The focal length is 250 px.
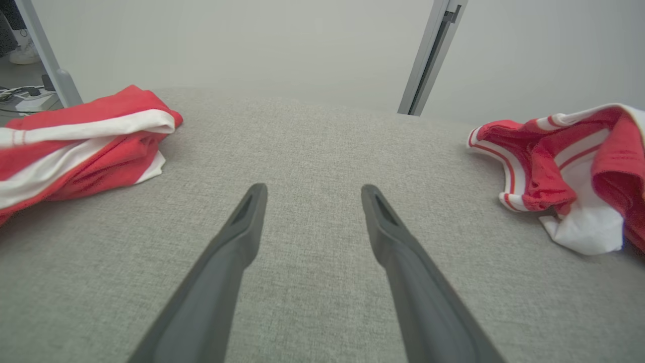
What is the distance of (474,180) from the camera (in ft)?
0.806

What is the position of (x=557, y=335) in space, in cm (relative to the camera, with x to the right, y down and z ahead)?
(14.2, 9.7, 14.0)

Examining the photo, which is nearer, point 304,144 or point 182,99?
point 304,144

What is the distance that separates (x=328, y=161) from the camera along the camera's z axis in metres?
0.248

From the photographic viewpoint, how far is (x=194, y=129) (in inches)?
10.88

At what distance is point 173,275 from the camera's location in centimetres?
14.8

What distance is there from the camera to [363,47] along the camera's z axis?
57.9 centimetres

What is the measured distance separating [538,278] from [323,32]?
588 mm

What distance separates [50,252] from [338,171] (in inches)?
8.55

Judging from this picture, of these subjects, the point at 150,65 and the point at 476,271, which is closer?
the point at 476,271

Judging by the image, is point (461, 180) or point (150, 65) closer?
point (461, 180)

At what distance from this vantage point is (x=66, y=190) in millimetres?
168

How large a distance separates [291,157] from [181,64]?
1.994 ft

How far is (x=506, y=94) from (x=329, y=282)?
692 millimetres

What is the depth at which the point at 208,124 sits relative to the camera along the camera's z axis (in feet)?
0.947

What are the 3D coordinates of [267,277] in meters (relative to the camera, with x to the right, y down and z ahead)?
(-0.034, 0.064, 0.153)

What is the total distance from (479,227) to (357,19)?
52.4 centimetres

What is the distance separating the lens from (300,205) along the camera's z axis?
0.652ft

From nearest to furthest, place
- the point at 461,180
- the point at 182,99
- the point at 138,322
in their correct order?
the point at 138,322 → the point at 461,180 → the point at 182,99

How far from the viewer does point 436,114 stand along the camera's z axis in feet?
2.174

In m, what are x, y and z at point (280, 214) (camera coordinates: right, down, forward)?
(-0.031, 0.031, 0.191)

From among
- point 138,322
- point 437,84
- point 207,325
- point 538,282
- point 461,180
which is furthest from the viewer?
point 437,84

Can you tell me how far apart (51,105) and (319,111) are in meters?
1.196
